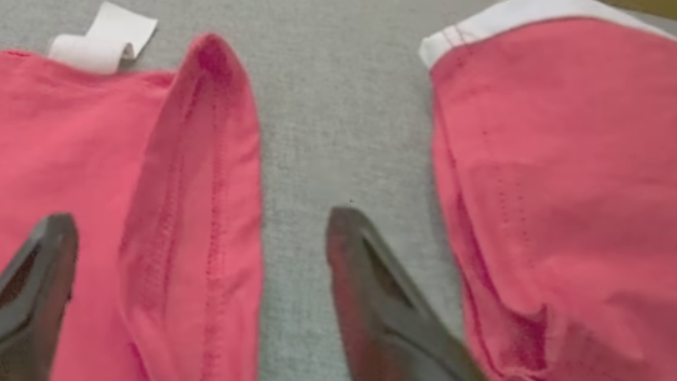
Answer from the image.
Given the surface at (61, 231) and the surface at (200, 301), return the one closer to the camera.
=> The surface at (61, 231).
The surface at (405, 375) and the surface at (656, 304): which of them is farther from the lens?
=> The surface at (656, 304).
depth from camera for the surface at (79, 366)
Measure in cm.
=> Approximately 14.3 cm.
